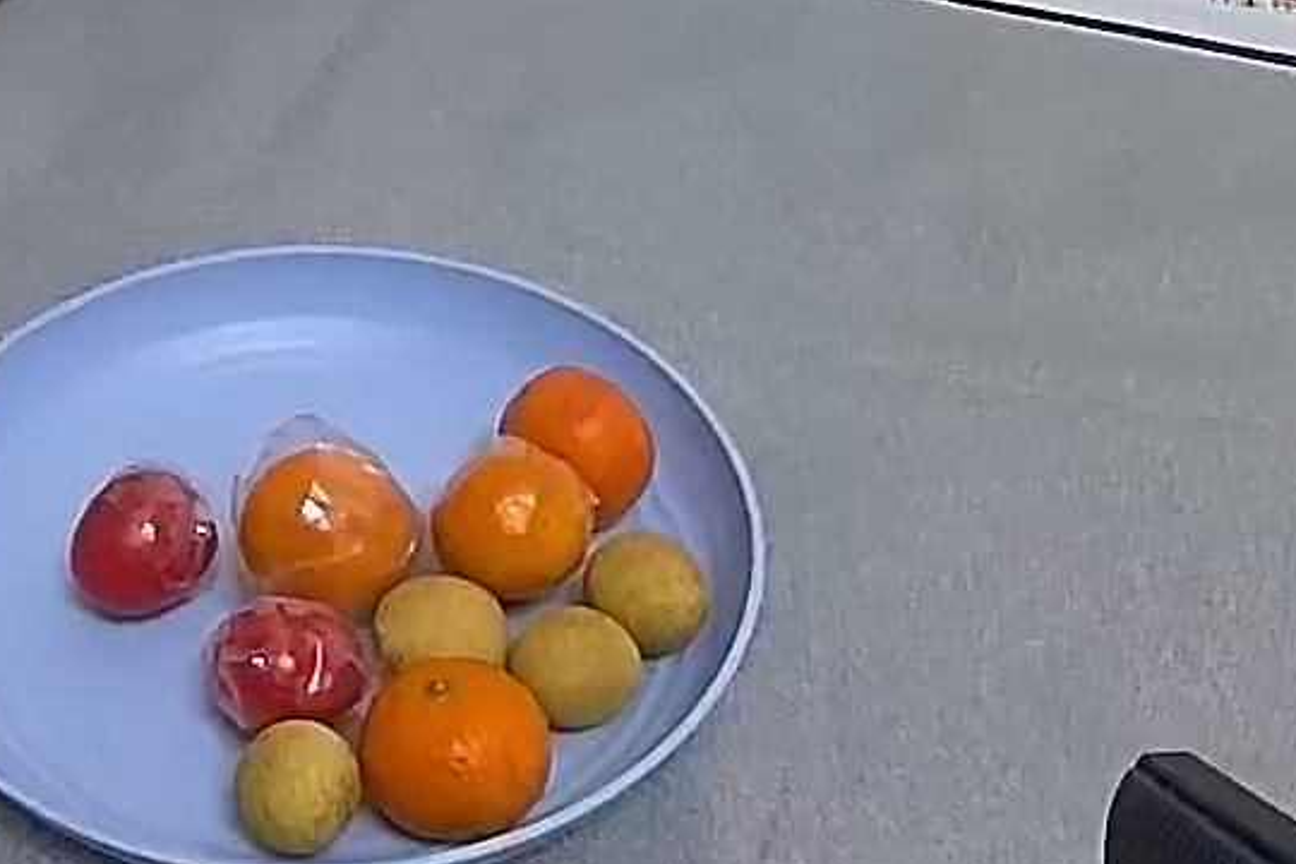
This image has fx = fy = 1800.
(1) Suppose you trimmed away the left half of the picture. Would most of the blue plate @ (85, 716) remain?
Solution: No.
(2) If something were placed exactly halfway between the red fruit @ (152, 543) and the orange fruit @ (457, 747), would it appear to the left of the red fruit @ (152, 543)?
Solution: No.
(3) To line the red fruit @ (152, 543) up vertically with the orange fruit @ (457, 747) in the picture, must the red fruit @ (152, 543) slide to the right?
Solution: Yes.
